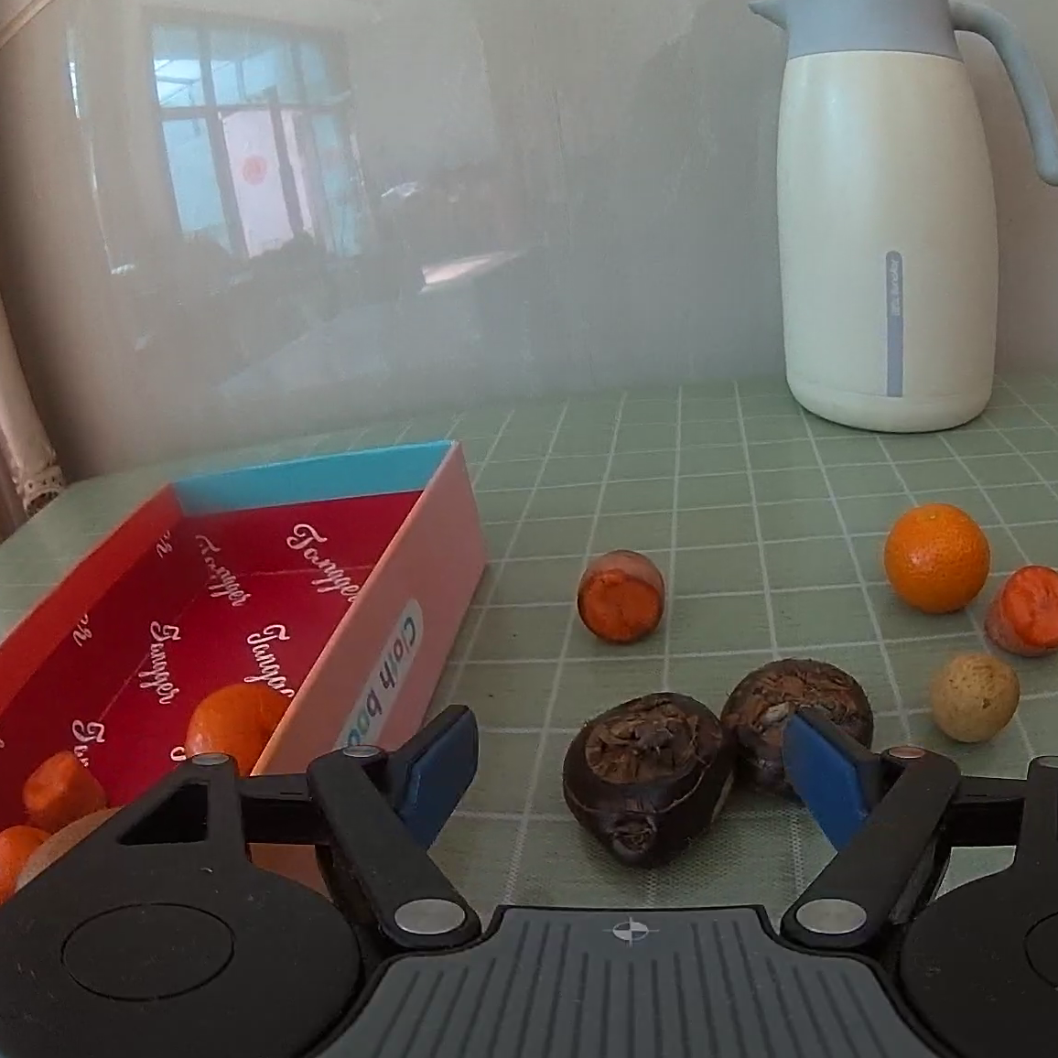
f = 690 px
**Question:** Camera-wise, the red box or the small tan fruit at column 976, row 696, which is closer? Return JSON.
**Answer:** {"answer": "small tan fruit"}

**Question:** Can the hand, opened 0.08 m, get around the dark brown fruit at column 648, row 779? Return JSON.
**Answer:** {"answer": true}

**Question:** the grey lid vs the dark brown fruit at column 648, row 779, which is further away
Return JSON.
**Answer:** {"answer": "grey lid"}

